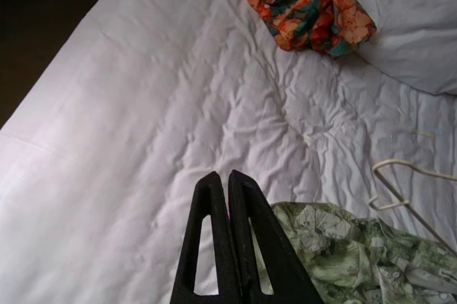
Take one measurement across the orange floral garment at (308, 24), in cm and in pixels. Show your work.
Physical span ≈ 26.1 cm
Opposite edges: (266, 24), (374, 24)
Span in the image = 374 - 266 = 108 px
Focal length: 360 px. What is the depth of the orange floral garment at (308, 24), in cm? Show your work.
Depth = focal length * physical span / span in the image = 360 * 26.1 / 108 = 87.0 cm
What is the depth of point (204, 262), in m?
0.643
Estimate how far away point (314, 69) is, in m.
0.919
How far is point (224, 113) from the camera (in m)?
0.775
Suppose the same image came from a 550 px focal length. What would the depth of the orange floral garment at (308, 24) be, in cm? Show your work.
Depth = focal length * physical span / span in the image = 550 * 26.1 / 108 = 132.9 cm
